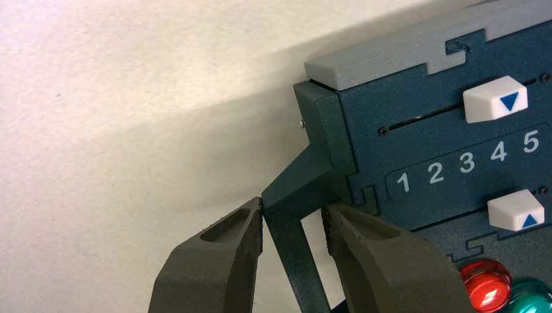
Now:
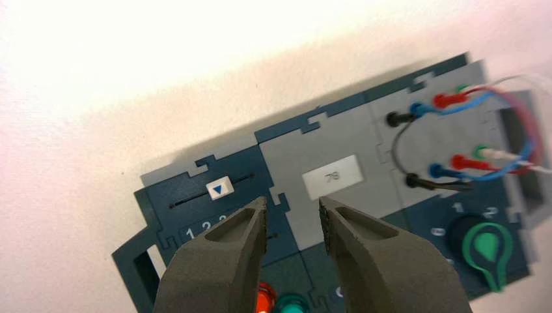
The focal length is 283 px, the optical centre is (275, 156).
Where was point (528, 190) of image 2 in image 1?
out of view
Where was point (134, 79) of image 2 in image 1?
out of view
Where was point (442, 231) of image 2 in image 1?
out of view
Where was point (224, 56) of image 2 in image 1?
out of view
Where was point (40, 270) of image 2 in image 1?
out of view
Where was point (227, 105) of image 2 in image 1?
out of view
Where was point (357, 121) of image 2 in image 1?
out of view
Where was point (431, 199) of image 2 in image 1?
out of view
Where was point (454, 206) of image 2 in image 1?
out of view
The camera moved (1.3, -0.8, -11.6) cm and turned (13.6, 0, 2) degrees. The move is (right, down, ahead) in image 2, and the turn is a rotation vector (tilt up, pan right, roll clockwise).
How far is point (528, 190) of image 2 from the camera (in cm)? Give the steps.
In image 1: out of view, so can't triangulate
Estimated depth ≈ 25.7 cm
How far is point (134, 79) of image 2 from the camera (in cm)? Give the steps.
In image 1: out of view, so can't triangulate
Estimated depth ≈ 30.3 cm
